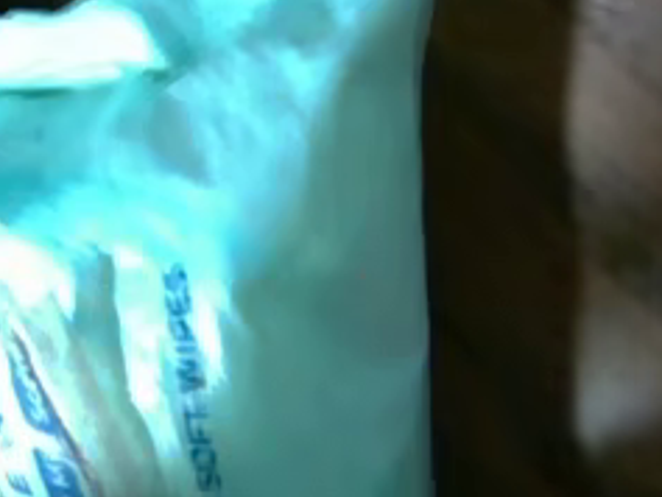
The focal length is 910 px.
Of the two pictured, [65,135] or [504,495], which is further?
[504,495]

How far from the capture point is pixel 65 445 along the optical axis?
6.9 centimetres

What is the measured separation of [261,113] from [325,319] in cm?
1.7

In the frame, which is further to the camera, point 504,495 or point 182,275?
point 504,495

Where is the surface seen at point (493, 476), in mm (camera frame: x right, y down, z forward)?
(16, 23, 94)

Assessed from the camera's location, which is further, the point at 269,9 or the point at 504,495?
the point at 504,495

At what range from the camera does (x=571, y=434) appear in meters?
0.089

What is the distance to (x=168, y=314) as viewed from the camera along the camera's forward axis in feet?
0.216

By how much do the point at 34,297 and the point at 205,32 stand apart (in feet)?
0.081

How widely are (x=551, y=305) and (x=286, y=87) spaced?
0.108ft

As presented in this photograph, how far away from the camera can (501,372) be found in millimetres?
90

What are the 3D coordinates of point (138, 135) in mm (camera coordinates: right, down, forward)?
(-15, -9, 68)

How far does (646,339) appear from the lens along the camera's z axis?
3.26 inches

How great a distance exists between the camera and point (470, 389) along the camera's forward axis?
3.64 inches

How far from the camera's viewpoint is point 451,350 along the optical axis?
0.092m

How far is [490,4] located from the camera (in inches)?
3.15

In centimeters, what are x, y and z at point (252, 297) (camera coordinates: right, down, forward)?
(-0.6, 0.4, 6.7)

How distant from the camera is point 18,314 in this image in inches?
2.63

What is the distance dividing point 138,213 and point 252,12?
1.9cm

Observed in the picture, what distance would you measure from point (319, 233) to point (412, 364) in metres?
0.018
